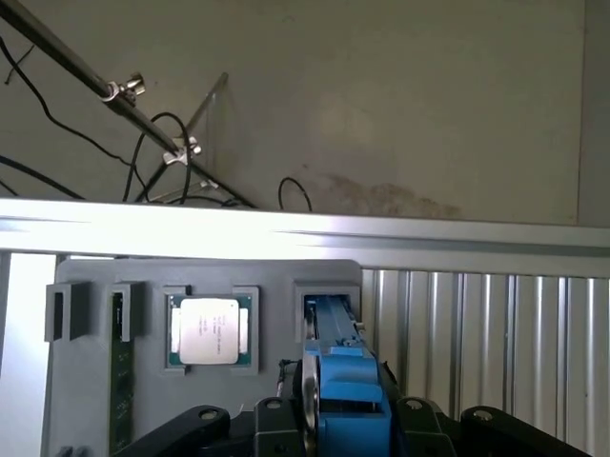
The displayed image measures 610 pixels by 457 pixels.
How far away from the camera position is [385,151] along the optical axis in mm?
1147

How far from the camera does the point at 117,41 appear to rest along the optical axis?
1.119m

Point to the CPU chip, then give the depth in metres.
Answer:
(209,331), 0.239 metres

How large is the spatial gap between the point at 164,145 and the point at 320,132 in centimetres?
58.2

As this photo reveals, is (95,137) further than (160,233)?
Yes

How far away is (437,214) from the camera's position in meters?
1.144

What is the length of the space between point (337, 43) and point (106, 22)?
27.81 inches

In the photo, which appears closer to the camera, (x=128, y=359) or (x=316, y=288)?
(x=316, y=288)

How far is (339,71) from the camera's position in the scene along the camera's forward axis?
1.153 m

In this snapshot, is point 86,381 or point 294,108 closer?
point 86,381

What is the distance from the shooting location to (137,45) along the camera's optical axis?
1.121 meters

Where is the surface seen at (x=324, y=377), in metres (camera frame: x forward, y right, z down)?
(0.101, 0.005, 0.039)

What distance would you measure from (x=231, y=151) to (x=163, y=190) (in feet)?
0.743

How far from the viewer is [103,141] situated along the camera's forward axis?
3.590 ft

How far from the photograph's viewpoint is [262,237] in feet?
0.870

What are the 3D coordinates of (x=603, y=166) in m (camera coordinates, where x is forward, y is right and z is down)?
(1.083, 0.875, -0.195)

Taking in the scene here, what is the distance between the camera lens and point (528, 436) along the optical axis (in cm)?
8.6

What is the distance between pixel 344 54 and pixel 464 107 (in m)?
0.411
